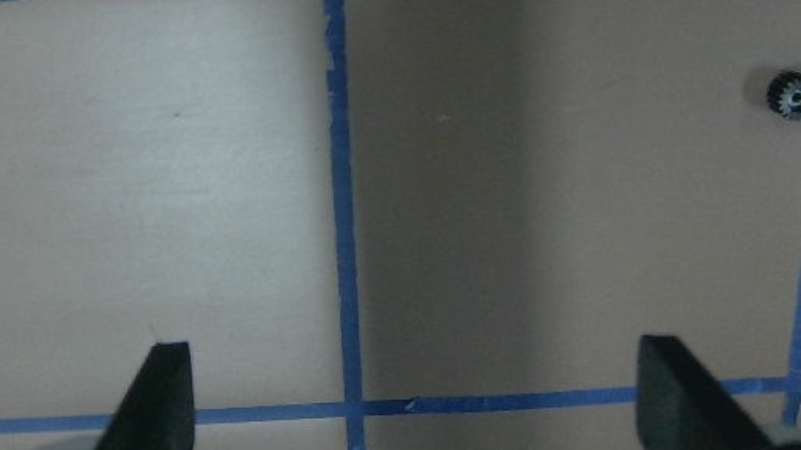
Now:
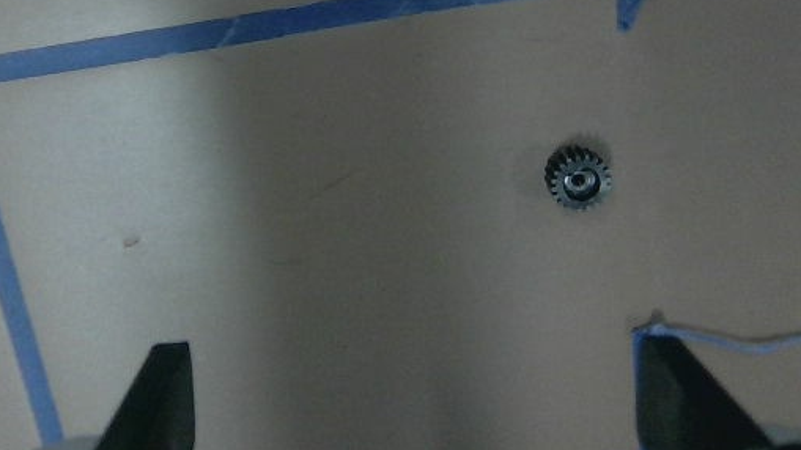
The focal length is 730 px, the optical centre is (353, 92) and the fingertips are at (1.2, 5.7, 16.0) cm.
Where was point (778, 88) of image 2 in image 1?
out of view
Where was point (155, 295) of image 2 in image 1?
[452, 163]
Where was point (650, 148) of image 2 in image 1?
out of view
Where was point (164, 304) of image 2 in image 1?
[458, 171]
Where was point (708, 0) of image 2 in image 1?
out of view
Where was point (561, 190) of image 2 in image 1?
[785, 103]
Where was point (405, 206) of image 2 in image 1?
[659, 106]
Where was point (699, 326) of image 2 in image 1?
out of view
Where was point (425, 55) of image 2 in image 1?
out of view
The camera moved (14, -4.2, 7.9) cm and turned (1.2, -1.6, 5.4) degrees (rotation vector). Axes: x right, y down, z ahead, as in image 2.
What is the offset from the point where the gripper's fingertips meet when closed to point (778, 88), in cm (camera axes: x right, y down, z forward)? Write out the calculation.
In image 1: out of view, so can't triangulate
Estimated depth: about 26.0 cm
Right of the camera = (x - centre x) * depth / focal length = (778 - 353) * 26.0 / 730 = 15.1 cm
Down from the camera = (y - centre y) * depth / focal length = (88 - 92) * 26.0 / 730 = -0.1 cm
From the fingertips = (right, down, depth) - fingertips = (15.1, -0.1, 26.0) - (1.2, 5.7, 16.0) = (13.9, -5.8, 10.0) cm
Between the fingers? no
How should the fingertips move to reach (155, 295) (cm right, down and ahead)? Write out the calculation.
In image 1: (452, 163)
Lens distortion: small
Corrected for the turn = (452, 163) rotated by (-1.2, 1.6, -5.4) degrees = (480, 168)
Parallax in x = 480 - 155 = 325 px
Pixels from centre = 480 - 353 = 127 px
Depth = (focal length * move right - pixels from centre * move ahead) / parallax = (730 * 14 - 127 * 7.9) / 325 = (10220 - 1003.3) / 325 = 9216.7 / 325 = 28.4 cm
Right of the camera = (x - centre x) * depth / focal length = (155 - 353) * 28.4 / 730 = -7.7 cm
Down from the camera = (y - centre y) * depth / focal length = (295 - 92) * 28.4 / 730 = 7.9 cm
From the fingertips = (right, down, depth) - fingertips = (-7.7, 7.9, 28.4) - (1.2, 5.7, 16.0) = (-8.9, 2.2, 12.4) cm
Between the fingers? no
